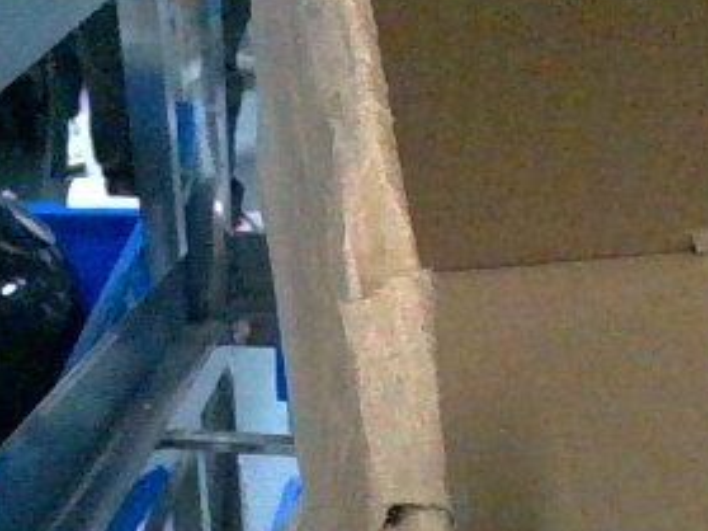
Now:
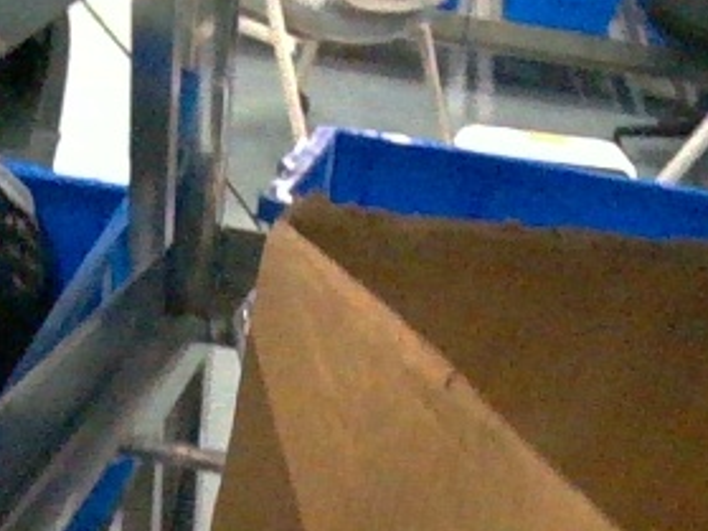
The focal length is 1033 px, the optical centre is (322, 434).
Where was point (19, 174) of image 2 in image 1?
[38, 212]
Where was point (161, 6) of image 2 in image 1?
[147, 36]
